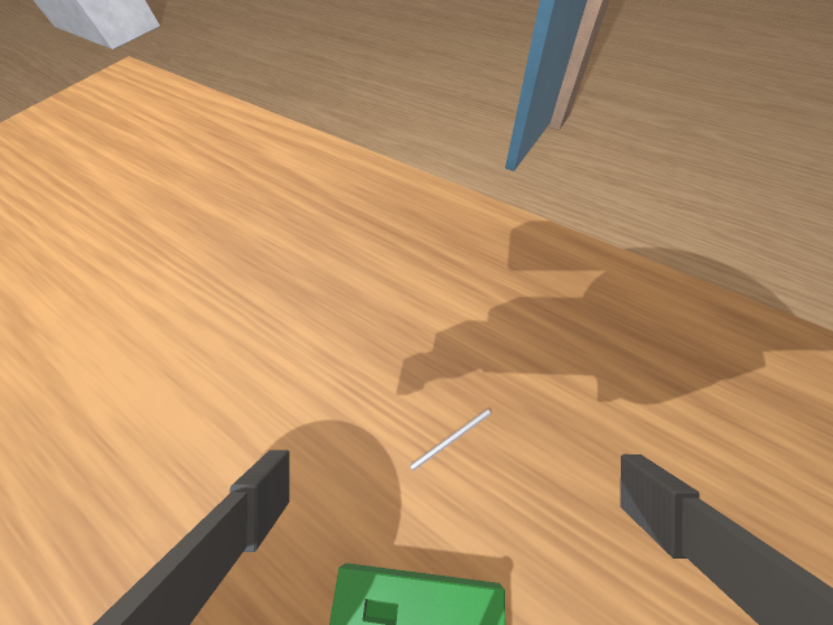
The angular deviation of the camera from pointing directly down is 29°.
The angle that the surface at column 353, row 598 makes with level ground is 0°.
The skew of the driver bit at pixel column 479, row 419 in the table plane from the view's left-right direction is 33°.
